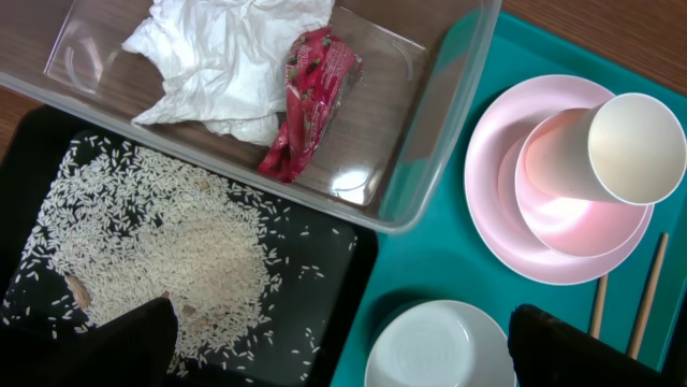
does the tool need to go right to center on the white napkin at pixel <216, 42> Answer: no
In the wrist image, what vertical offset does the white napkin have from the end effector's pointing axis? Answer: 6.0 centimeters up
does the pink plate at pixel <547, 95> fall within 20 centimeters of gripper tips Answer: no
by how far is the red wrapper above or below the gripper axis in the wrist cam image Answer: 4.5 centimeters up
